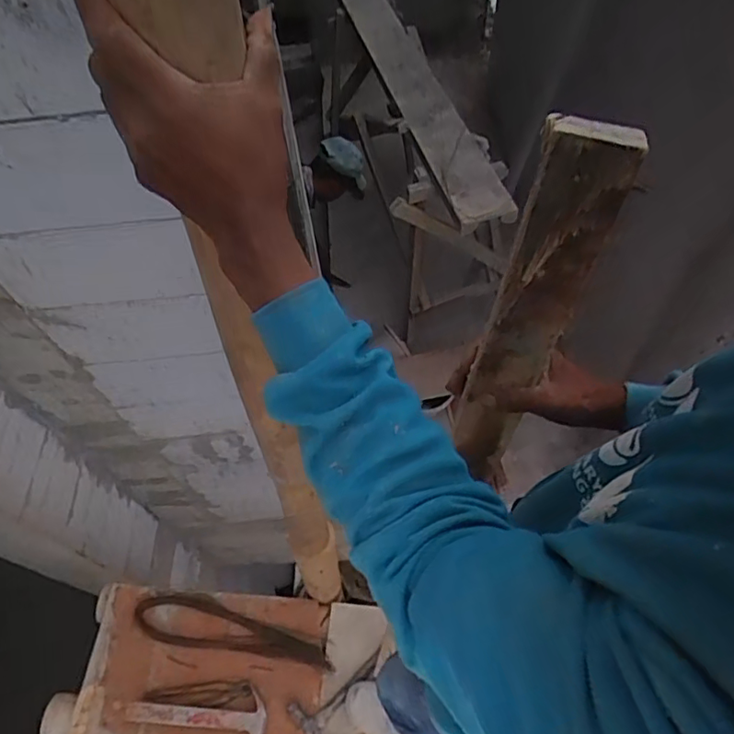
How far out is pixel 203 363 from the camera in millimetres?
1331

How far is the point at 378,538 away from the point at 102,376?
46.62 inches

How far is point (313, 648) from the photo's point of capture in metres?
1.248

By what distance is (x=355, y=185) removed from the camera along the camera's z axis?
92.58 inches

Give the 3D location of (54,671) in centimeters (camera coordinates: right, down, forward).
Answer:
(-88.9, 86.8, 162.4)

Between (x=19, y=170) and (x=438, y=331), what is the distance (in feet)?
5.669

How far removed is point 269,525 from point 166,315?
147.7 centimetres

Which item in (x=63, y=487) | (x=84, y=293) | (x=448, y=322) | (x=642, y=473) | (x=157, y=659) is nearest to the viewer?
(x=642, y=473)

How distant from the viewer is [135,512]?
75.36 inches

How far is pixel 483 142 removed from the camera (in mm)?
1849

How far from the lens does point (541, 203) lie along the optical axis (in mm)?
377

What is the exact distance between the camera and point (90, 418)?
4.851 ft

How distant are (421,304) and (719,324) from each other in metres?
1.140

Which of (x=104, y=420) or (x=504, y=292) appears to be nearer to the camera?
(x=504, y=292)

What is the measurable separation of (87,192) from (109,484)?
3.679 feet

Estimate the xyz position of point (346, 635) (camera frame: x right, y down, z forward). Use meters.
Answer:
(-0.046, 0.590, 1.256)

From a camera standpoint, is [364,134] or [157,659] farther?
[364,134]

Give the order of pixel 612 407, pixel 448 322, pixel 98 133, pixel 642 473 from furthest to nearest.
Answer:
pixel 448 322 > pixel 98 133 > pixel 612 407 > pixel 642 473

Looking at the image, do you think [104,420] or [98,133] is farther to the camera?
[104,420]

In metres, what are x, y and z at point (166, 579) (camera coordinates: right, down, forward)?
(-0.772, 0.818, 2.191)

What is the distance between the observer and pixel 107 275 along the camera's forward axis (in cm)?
106.7

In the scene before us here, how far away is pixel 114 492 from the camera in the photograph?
1788 mm

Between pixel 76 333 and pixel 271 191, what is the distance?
1.024 m
